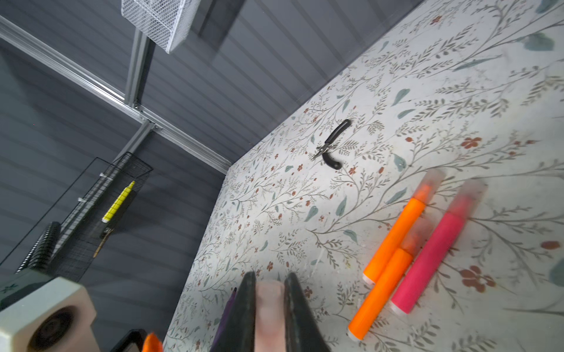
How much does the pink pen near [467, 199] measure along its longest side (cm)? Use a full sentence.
The maximum extent of the pink pen near [467, 199] is roughly 13.7cm.
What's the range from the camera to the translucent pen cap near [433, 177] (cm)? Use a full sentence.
Relative to the camera, the translucent pen cap near [433, 177] sits at a depth of 20.9cm.
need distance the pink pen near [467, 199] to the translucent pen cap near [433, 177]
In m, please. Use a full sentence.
Going straight from the pink pen near [467, 199] to the translucent pen cap near [433, 177] covers 0.037m.
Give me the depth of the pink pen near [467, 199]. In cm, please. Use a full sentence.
Along the camera's viewing axis, the pink pen near [467, 199] is 17.6cm out.
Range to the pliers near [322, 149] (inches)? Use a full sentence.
The pliers near [322, 149] lies at roughly 15.5in from the camera.
